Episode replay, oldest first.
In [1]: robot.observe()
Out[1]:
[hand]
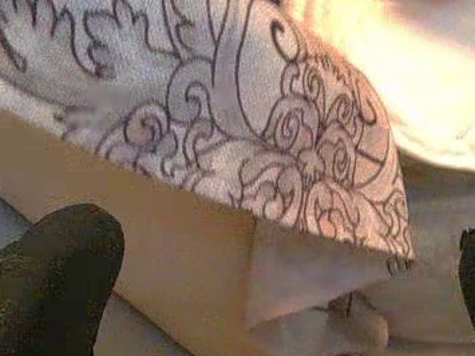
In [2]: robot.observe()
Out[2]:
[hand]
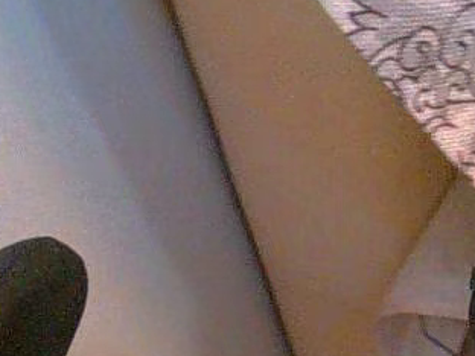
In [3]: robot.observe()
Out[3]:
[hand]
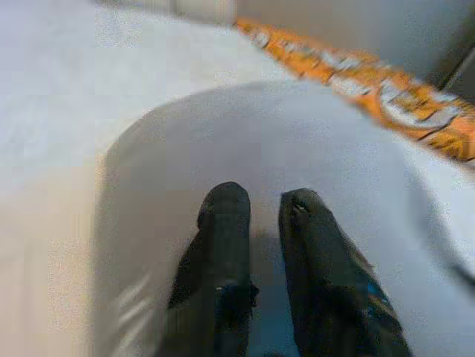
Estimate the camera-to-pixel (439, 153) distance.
Maybe 0.630 meters.

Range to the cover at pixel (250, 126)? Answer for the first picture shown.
It's roughly 0.211 meters from the lens.

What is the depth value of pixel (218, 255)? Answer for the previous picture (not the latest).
Somewhere near 0.440 meters.

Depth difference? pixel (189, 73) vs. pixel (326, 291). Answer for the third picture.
Estimated 0.487 meters.

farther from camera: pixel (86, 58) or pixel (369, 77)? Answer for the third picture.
Looks like pixel (369, 77).

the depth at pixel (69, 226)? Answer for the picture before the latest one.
About 0.319 meters from the camera.

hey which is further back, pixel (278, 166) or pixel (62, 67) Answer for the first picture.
Pixel (278, 166) is further away.

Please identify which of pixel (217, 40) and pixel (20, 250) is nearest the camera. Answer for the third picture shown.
Should be pixel (20, 250).

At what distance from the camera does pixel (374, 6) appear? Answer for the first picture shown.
It's roughly 0.380 meters from the lens.

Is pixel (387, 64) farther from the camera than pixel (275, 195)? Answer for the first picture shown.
Yes

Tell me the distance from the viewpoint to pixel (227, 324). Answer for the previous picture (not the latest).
It's roughly 0.471 meters from the lens.

